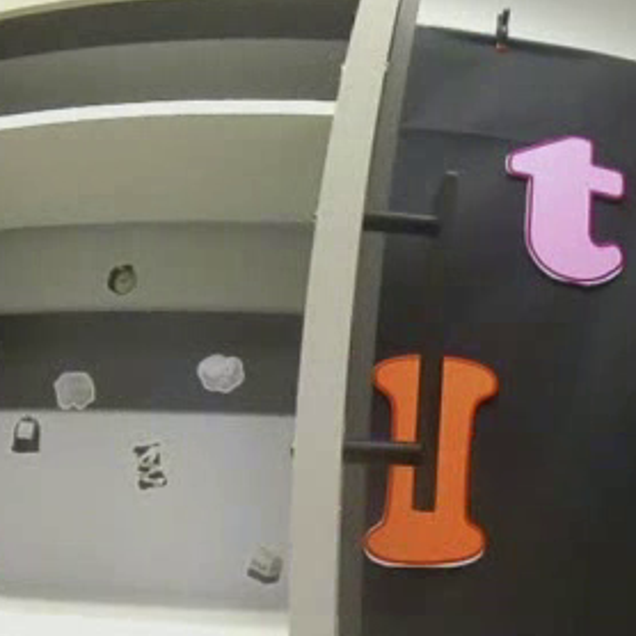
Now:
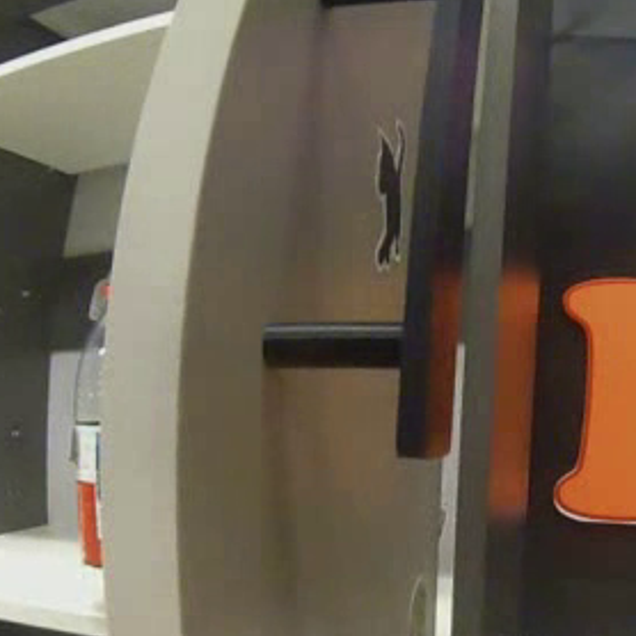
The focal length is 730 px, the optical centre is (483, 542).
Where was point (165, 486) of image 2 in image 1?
[332, 528]
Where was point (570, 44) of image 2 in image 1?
[400, 137]
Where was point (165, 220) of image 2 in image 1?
[327, 391]
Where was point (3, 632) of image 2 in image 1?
out of view
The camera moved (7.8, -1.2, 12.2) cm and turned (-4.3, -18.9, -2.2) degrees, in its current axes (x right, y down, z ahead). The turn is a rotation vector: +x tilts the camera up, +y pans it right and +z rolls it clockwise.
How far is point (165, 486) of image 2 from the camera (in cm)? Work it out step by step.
In image 1: (332, 528)
Lens distortion: too large to triangulate
Depth by eye ≈ 10.6 cm
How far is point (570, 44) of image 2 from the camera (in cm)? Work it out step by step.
In image 1: (400, 137)
Lens distortion: too large to triangulate
Depth by eye ≈ 75.4 cm
